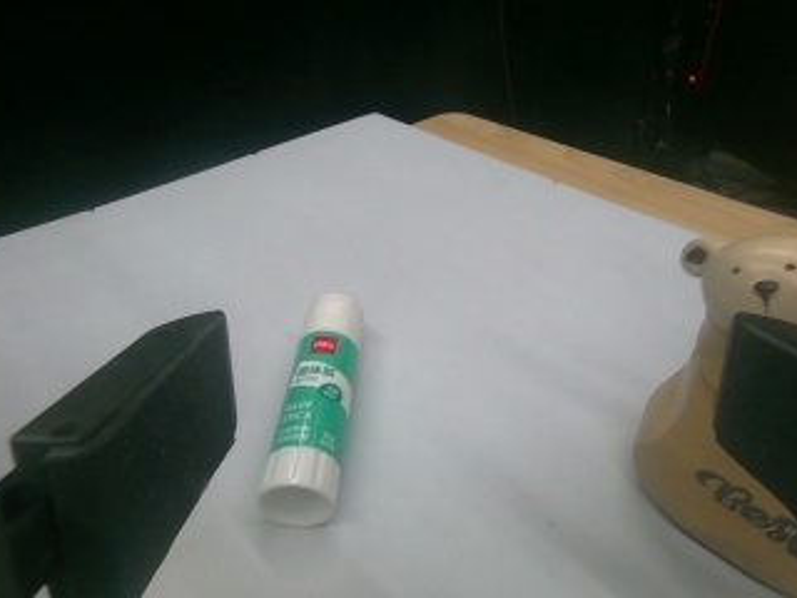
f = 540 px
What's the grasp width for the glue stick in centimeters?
2.4

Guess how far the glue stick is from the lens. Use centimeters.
19.0

